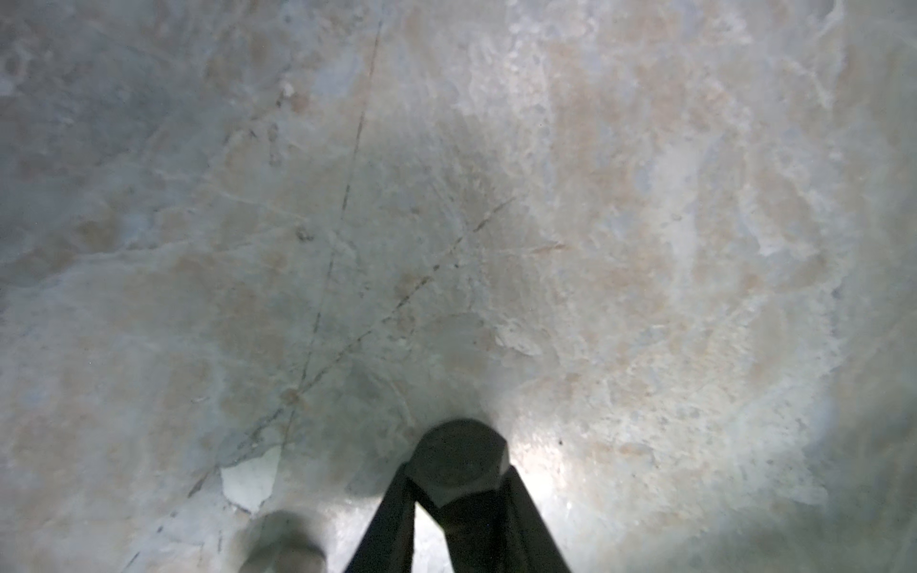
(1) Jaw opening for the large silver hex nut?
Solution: The large silver hex nut has a width of 2.7 cm.
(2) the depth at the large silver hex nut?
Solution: The picture puts the large silver hex nut at a depth of 8.4 cm.
